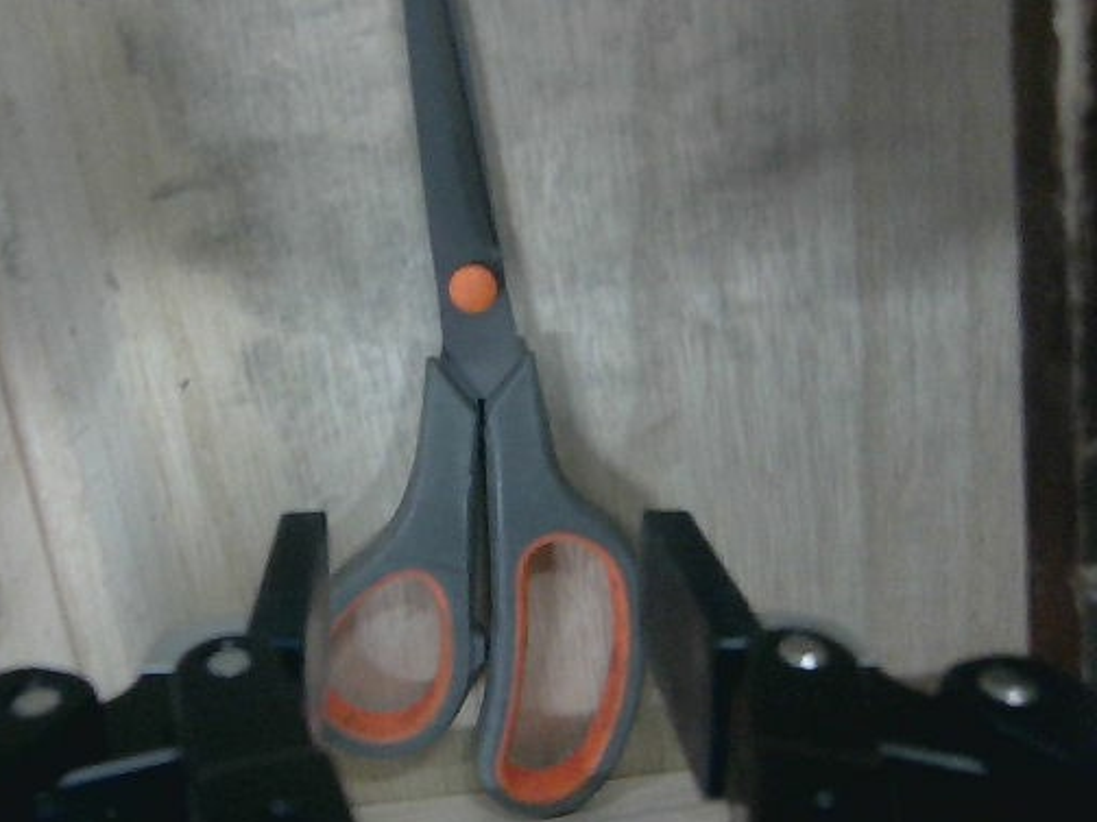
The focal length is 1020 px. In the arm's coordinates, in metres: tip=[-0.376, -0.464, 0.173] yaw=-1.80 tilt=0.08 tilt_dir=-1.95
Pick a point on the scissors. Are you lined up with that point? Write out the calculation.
Scissors: at (489, 506)
Spot straight below the gripper: (456, 436)
Error right in the picture ≈ 0.007 m
Error up in the picture ≈ -0.015 m
Picture right, in the arm's axes = (cos(yaw), sin(yaw)) = (cos(-1.80), sin(-1.80)) = (-0.227, -0.974)
Picture up, in the arm's axes = (-sin(yaw), cos(yaw)) = (0.974, -0.227)
Move = error right × picture right + error up × picture up = 0.007 × (-0.227, -0.974) + (-0.015) × (0.974, -0.227) = (-0.016, -0.003) m
Target = tip + move = (-0.376, -0.464) + (-0.016, -0.003) = (-0.392, -0.467) m
Distance to move = √((-0.016)² + (-0.003)²) = 0.016 m
Lined up (within 0.02 m)? 0.016 < 0.02, so yes
